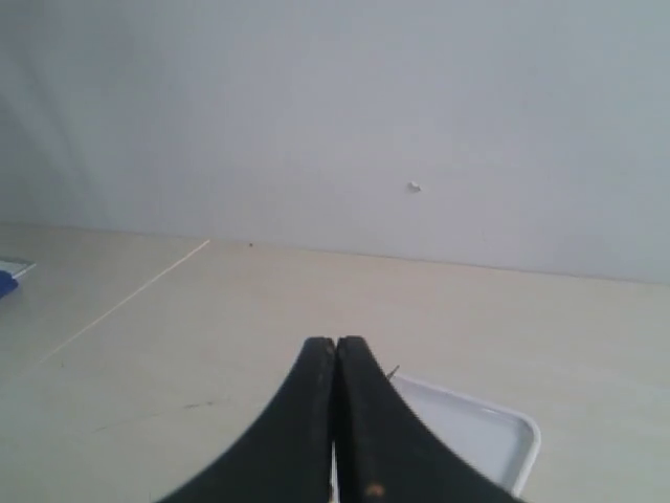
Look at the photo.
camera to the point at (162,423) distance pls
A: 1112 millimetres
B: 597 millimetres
B: 597 millimetres
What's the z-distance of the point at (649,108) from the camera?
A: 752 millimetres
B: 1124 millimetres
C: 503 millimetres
C: 503 millimetres
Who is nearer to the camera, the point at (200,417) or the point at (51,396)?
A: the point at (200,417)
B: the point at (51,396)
A: the point at (200,417)
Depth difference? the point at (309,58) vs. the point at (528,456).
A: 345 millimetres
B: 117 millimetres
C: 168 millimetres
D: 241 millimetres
D: 241 millimetres
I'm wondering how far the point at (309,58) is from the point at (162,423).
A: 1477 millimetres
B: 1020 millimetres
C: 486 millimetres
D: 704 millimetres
C: 486 millimetres
